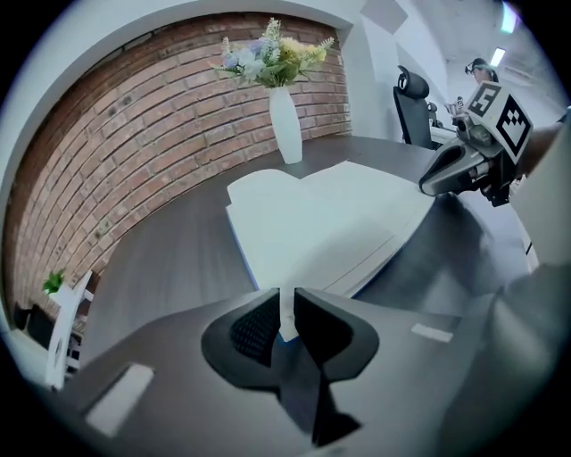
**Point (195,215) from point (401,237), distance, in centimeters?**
37.8 cm.

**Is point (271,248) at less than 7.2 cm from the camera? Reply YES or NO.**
NO.

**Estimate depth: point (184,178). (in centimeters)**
44.4 cm.

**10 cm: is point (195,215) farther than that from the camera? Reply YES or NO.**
YES.

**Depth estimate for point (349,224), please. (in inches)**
6.4 in.

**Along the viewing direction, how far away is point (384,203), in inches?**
6.6 in.

